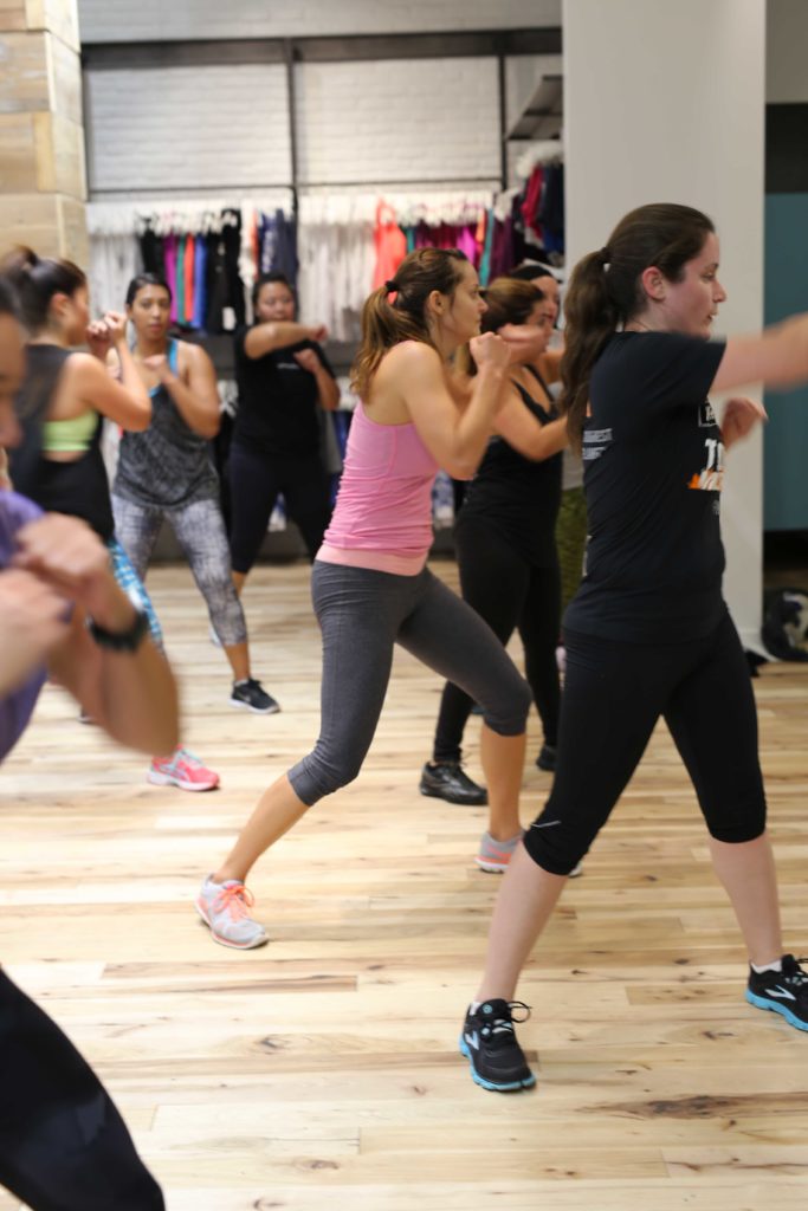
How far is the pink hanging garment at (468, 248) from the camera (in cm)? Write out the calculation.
Edges: (464, 225), (478, 272)
True size ≈ 29.5 cm
Size in pixels = √((478 - 464)² + (272 - 225)²) = 49 px
Focal length ≈ 1350 px
Distance from the camera = focal length · true size / size in pixels = 1350 · 29.5 / 49 = 812.8 cm
